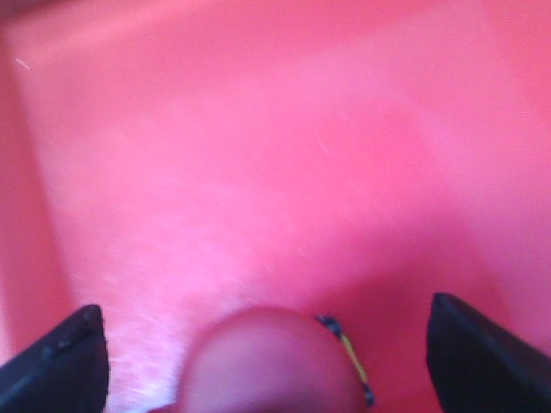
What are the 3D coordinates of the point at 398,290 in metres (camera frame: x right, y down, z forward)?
(0.043, 0.030, 0.176)

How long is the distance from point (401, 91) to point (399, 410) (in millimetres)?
117

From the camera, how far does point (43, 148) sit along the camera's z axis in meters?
0.197

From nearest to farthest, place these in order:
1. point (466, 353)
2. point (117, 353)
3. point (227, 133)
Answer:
1. point (466, 353)
2. point (117, 353)
3. point (227, 133)

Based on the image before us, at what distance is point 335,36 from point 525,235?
0.106 meters

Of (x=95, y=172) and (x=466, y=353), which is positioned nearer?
(x=466, y=353)

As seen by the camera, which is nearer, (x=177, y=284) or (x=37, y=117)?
(x=177, y=284)

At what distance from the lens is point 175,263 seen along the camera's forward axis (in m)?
0.183

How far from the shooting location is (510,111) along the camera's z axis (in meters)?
0.190

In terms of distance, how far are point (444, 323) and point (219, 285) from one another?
9.3cm

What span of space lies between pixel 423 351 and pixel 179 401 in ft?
0.317

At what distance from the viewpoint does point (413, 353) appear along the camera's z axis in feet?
0.557

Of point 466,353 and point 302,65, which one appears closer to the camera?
point 466,353

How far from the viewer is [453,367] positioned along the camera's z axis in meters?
0.103

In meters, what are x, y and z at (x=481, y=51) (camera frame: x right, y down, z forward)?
(0.081, -0.061, 0.197)

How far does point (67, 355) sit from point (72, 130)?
131mm

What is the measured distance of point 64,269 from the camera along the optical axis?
0.181 metres

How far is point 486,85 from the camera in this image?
193 mm

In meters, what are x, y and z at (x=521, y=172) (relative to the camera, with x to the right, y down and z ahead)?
(0.090, -0.012, 0.184)

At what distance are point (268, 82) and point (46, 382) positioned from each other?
0.147 m

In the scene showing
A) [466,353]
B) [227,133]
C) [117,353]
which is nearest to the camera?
[466,353]

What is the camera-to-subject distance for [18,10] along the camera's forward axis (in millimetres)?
205

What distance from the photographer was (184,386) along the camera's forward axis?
10.5cm
